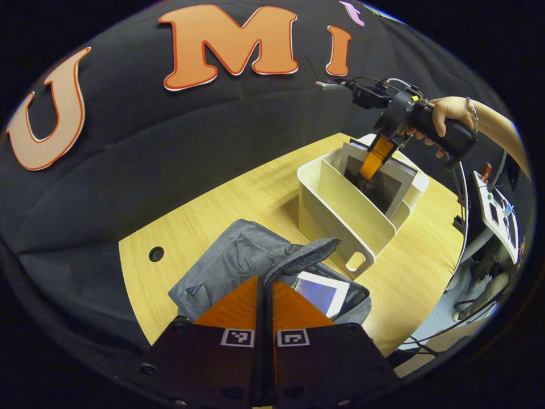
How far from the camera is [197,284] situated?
14.07 inches

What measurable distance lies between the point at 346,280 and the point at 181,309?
0.387m

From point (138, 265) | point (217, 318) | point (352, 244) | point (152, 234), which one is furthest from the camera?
point (152, 234)

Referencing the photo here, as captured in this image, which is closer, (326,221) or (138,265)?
(326,221)

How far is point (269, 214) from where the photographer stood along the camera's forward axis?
0.539 metres

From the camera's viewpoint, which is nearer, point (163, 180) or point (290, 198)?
point (163, 180)

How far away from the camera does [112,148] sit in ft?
0.919

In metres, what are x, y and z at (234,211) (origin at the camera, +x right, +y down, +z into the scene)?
(-0.118, 0.023, 0.558)

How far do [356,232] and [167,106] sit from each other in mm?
571

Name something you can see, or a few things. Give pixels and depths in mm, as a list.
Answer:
- grey schoolbag [243,261]: 404 mm
- bench [215,210]: 565 mm

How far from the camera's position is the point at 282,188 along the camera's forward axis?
0.611 metres

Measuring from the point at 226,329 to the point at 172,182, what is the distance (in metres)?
0.527

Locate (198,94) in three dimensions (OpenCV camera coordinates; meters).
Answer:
(-0.167, -0.299, 0.328)

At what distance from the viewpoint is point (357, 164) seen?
0.361m

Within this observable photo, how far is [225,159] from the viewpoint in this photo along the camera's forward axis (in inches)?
22.08

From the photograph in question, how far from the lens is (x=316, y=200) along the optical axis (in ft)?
1.120

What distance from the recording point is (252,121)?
49.9cm

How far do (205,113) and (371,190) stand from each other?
45.0 centimetres
